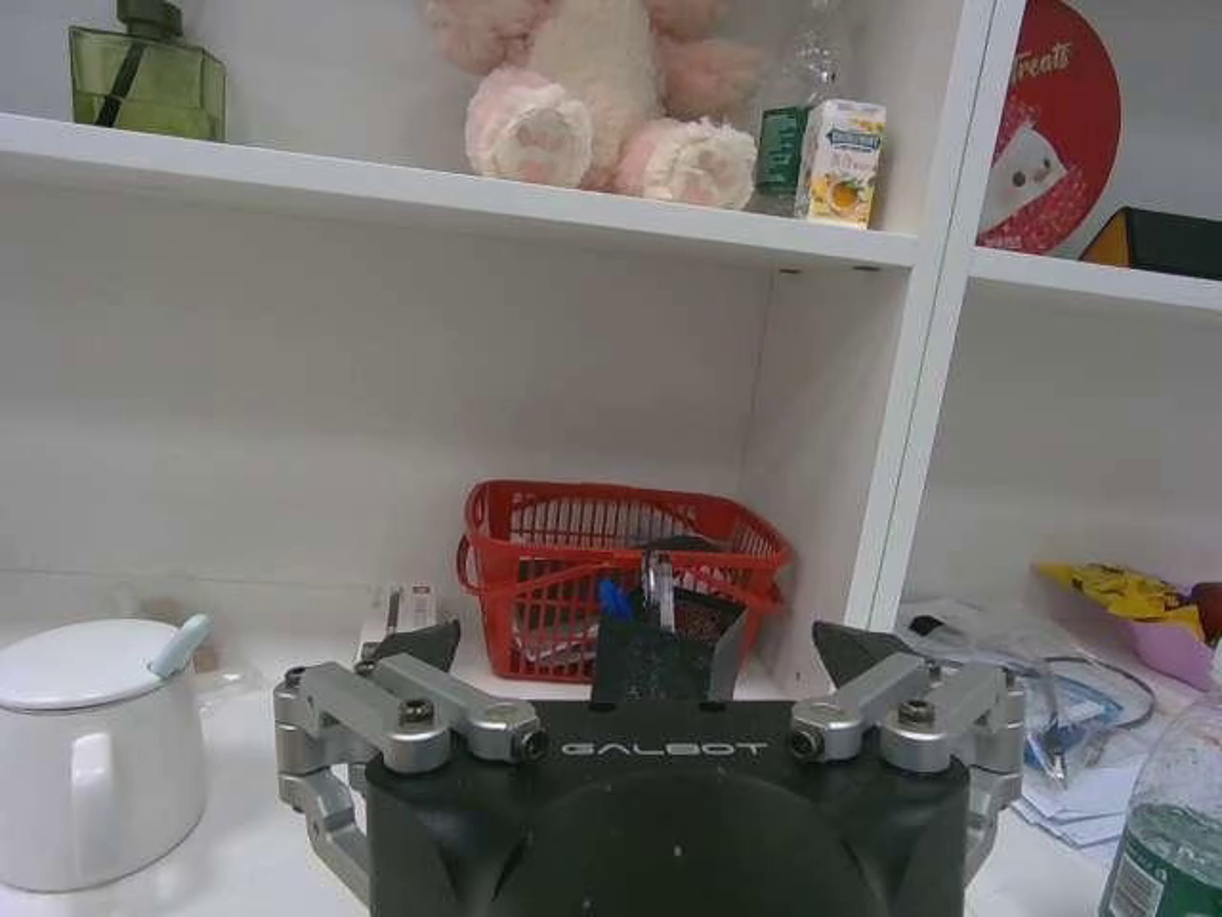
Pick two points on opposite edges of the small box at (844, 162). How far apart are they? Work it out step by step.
Physical size: about 4.6 cm
Endpoints: (804, 156), (877, 167)
Apparent size = sqrt((877 - 804)^2 + (167 - 156)^2) = 74 px
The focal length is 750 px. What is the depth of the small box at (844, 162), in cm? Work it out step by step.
Distance from the camera = focal length * physical size / apparent size = 750 * 4.6 / 74 = 46.6 cm
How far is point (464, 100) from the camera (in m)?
0.608
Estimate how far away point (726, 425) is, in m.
0.706
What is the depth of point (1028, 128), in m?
0.602
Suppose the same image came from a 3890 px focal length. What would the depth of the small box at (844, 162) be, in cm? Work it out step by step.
Distance from the camera = focal length * physical size / apparent size = 3890 * 4.6 / 74 = 241.8 cm
